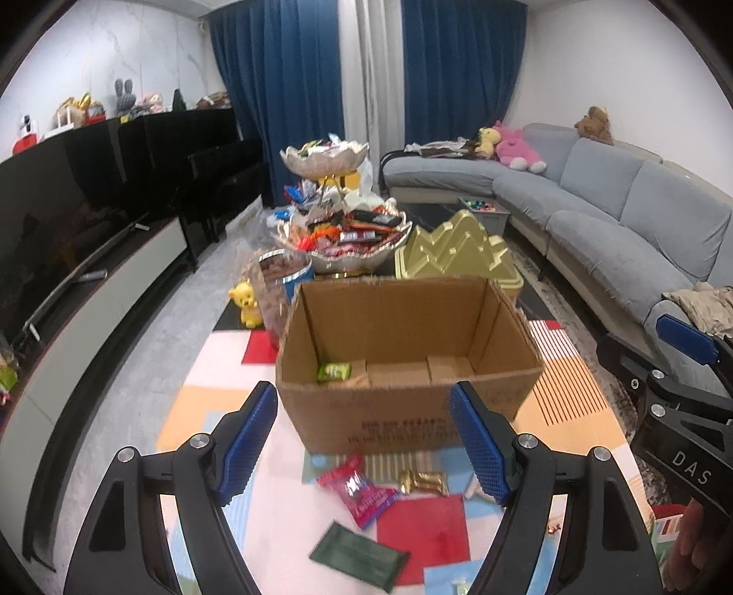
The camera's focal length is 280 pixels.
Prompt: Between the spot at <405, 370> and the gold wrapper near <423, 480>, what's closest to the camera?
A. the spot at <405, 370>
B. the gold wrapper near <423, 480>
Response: B.

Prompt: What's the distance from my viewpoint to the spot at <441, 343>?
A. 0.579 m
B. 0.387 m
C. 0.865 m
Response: B.

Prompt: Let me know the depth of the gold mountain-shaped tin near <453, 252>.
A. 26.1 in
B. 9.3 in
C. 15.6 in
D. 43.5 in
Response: C.

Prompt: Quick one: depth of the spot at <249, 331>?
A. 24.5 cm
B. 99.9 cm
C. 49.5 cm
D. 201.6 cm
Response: C.

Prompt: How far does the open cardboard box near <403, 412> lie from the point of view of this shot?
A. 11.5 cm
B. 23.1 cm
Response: B.

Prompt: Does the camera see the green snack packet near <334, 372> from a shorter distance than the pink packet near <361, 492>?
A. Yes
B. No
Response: B.

